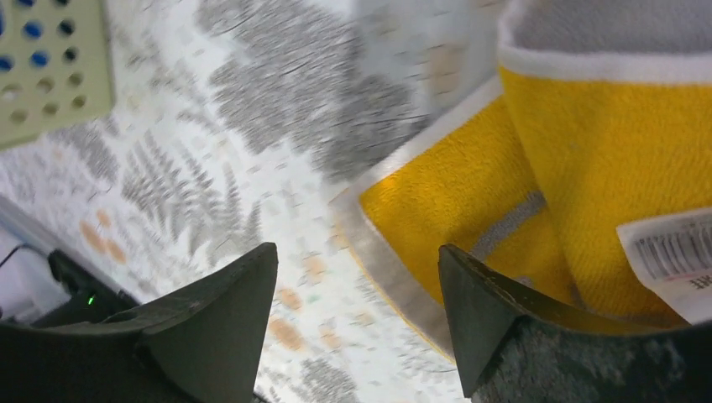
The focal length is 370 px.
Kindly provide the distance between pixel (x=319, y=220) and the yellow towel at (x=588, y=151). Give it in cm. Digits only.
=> 12.8
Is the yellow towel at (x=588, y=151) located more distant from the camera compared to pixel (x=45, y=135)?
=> No
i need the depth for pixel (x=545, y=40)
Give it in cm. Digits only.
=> 10.5
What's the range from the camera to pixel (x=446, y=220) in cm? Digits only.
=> 15.0
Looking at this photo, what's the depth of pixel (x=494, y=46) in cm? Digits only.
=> 11.9
